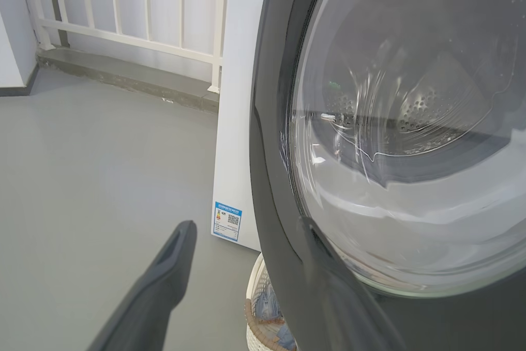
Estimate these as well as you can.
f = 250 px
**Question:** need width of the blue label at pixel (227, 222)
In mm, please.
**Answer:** 63

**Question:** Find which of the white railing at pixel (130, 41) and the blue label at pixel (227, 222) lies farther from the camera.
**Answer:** white railing

